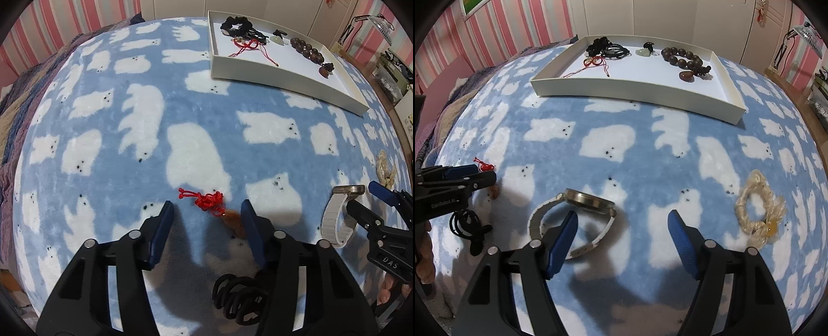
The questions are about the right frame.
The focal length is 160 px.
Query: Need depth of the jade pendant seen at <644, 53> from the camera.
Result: around 27.6 centimeters
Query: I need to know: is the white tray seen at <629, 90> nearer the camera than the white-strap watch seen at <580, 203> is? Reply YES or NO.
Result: NO
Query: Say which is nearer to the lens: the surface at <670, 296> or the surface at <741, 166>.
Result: the surface at <670, 296>
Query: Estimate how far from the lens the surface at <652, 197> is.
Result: around 14.5 centimeters
